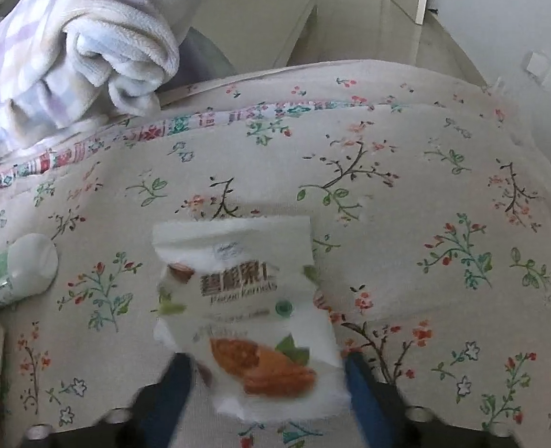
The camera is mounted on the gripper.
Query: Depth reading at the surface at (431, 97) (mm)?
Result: about 220 mm
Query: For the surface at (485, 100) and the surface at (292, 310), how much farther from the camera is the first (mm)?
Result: about 105 mm
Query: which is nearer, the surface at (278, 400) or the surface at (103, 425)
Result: the surface at (103, 425)
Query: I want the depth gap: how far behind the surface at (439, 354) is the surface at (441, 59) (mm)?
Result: about 1016 mm
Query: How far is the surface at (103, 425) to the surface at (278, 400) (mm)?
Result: about 64 mm
